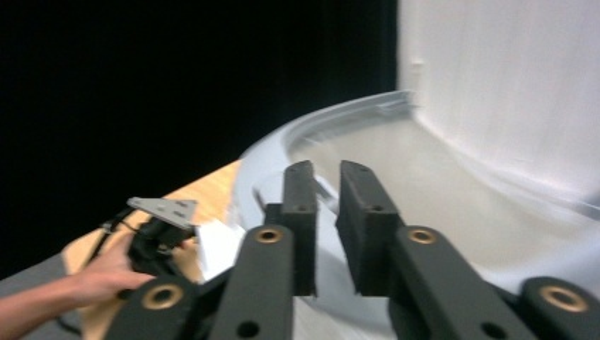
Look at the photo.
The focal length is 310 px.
Q1. Estimate depth: the point at (x=44, y=74). In centimeters, please.
A1. 86 centimeters.

Q2. The point at (x=65, y=85) and the point at (x=197, y=163): how much farther off is the second one? In centimeters, please.
A2. 34 centimeters.

Q3. Compute the depth of the point at (x=142, y=247) in camera coordinates. In centimeters, please.
A3. 37 centimeters.

